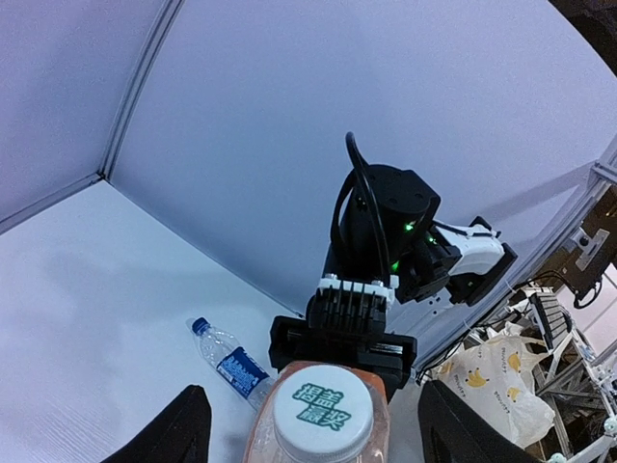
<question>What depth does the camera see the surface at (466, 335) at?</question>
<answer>Roughly 78 centimeters</answer>
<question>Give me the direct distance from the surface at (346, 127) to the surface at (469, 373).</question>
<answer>Roughly 71 centimeters</answer>
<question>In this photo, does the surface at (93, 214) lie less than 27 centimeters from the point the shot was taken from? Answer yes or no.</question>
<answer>No</answer>
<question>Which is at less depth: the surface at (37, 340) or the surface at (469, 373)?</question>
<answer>The surface at (37, 340)</answer>
